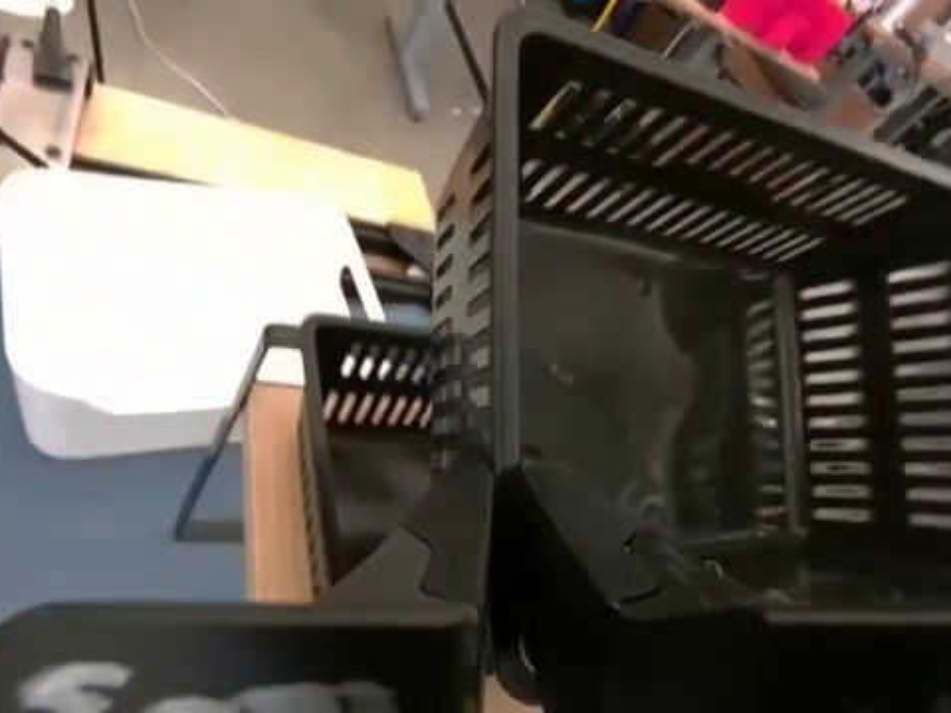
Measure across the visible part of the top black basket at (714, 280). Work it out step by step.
True span ~ 11.2 cm
Edges: (678, 534), (836, 132)
Apparent span = sqrt((836 - 678)**2 + (534 - 132)**2) = 432 px
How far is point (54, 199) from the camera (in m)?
0.32
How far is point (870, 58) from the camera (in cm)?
276.4
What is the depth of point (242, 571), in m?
0.34
